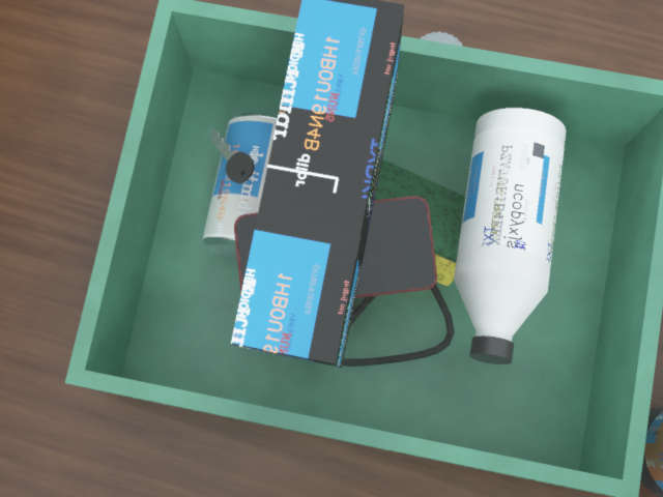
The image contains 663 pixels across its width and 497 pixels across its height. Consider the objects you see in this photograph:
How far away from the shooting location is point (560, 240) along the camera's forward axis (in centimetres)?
80.5

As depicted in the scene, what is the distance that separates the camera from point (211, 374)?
30.80 inches

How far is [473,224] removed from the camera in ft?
2.292

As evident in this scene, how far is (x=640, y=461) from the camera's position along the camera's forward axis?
0.655m

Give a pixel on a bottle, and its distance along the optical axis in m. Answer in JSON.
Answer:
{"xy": [508, 225], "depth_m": 0.685}

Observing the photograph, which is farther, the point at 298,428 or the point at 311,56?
the point at 298,428

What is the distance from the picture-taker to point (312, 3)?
0.575 m

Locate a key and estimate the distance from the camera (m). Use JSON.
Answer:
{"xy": [233, 159], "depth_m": 0.742}

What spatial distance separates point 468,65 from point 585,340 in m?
0.246

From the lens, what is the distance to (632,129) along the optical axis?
783 millimetres

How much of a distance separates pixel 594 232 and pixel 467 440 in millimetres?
203

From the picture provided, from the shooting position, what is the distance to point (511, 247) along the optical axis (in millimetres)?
679

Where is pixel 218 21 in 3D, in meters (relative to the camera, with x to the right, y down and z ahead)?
(-0.086, -0.173, 0.723)

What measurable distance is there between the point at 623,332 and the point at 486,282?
0.396 ft

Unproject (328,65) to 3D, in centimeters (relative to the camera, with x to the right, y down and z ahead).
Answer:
(-0.2, -10.9, 57.0)

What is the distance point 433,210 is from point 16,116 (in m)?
0.376

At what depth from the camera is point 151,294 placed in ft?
2.610

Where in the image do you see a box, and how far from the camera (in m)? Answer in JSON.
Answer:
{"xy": [321, 180], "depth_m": 0.560}
